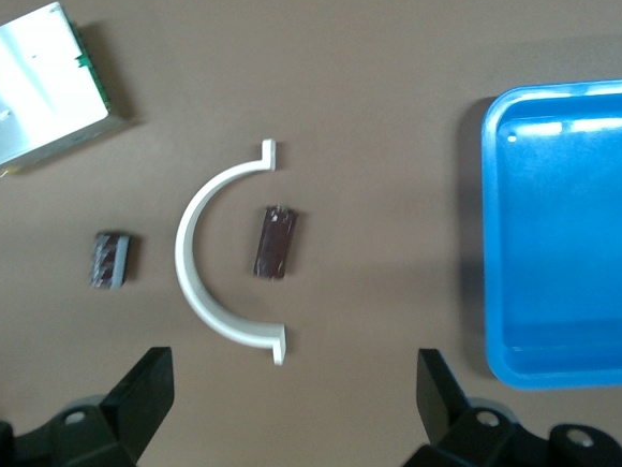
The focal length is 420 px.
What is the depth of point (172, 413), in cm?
41.1
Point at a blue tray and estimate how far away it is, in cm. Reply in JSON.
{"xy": [571, 150], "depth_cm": 37.0}
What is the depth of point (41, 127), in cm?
34.3
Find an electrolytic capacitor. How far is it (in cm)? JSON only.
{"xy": [280, 219], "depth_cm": 36.5}
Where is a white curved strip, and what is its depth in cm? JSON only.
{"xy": [261, 335], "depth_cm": 38.0}
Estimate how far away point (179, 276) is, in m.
0.368
